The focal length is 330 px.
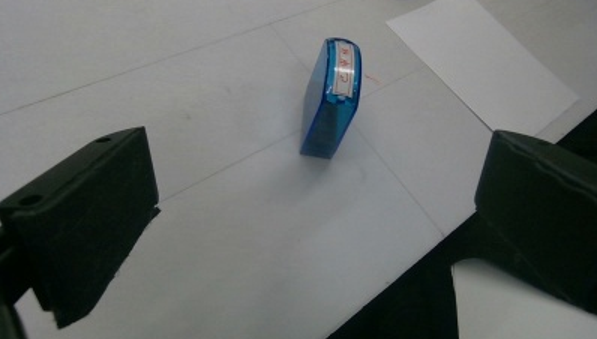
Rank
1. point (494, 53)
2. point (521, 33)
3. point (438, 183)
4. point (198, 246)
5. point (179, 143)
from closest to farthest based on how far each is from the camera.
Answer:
point (198, 246) → point (179, 143) → point (438, 183) → point (494, 53) → point (521, 33)

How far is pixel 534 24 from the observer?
0.32 m

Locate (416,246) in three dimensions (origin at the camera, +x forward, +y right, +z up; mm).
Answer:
(194, 70, -46)

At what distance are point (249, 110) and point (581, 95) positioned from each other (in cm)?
28.8

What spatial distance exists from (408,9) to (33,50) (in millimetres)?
289

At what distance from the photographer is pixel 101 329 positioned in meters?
0.14

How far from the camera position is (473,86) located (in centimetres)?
26.4

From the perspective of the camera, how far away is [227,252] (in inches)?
6.73

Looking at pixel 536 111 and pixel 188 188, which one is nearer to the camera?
pixel 188 188

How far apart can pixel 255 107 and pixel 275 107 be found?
1.3 cm

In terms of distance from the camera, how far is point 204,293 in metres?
0.16

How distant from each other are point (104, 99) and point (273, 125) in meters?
0.10

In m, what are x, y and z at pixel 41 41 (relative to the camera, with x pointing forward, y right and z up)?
(0.205, -0.165, 0.082)

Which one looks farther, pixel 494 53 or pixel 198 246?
pixel 494 53

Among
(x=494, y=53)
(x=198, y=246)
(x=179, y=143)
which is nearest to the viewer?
(x=198, y=246)

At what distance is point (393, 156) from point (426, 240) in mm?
58

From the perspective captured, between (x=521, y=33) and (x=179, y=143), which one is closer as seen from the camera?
(x=179, y=143)

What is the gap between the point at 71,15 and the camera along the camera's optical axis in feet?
0.72

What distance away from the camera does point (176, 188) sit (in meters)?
0.18

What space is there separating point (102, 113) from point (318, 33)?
0.17 metres

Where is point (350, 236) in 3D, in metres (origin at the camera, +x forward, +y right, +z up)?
(0.189, 0.030, -0.039)

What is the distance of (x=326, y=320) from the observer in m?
0.17

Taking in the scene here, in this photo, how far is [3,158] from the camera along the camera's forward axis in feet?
0.55
